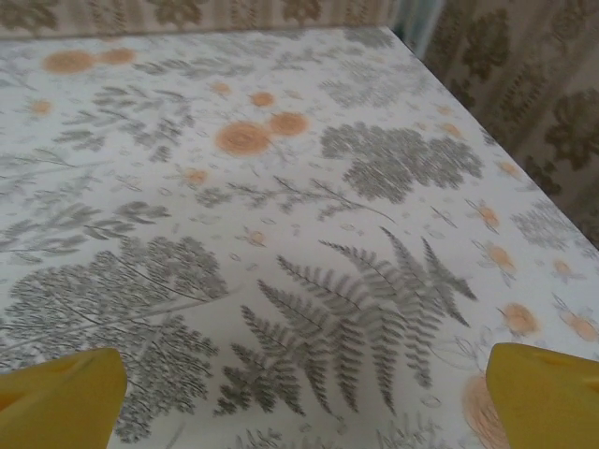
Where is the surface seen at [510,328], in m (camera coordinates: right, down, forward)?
(0.119, 0.060, 0.206)

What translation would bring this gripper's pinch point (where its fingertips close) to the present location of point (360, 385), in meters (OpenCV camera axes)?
(0.028, 0.044, 0.085)

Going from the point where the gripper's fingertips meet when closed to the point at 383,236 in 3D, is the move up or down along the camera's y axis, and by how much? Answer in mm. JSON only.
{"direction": "up", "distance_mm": 28}

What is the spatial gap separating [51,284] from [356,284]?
0.546 feet

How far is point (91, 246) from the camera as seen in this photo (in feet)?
0.687

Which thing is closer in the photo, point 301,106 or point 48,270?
point 48,270

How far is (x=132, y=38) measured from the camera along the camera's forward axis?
35.5 centimetres

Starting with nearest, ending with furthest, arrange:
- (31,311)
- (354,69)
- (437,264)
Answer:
(31,311), (437,264), (354,69)

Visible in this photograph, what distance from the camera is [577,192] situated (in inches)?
12.66

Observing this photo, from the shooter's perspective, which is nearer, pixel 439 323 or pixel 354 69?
pixel 439 323

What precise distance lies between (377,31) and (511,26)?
0.141 meters

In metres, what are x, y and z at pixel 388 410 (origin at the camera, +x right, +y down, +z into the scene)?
(0.041, 0.089, 0.173)

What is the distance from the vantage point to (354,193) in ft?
0.849

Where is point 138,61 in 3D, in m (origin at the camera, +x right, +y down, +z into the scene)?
(-0.151, -0.150, 0.332)

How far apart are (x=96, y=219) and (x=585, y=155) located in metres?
0.383

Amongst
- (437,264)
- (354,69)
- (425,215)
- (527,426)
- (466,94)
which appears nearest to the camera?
(527,426)

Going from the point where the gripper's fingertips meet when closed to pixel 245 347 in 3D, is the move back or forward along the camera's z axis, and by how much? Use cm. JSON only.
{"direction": "forward", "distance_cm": 9.0}

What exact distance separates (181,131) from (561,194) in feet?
1.120

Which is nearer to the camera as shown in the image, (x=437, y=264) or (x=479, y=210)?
(x=437, y=264)

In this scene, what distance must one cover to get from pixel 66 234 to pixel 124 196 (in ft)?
0.131

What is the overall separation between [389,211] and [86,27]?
0.368 metres

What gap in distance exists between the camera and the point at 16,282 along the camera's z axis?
19.1 centimetres

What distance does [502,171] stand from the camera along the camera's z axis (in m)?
0.292

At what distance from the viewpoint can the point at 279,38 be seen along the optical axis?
387mm

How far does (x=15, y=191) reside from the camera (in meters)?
0.227

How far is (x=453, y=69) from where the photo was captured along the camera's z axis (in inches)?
17.34

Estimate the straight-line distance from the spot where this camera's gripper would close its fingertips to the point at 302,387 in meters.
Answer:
0.092
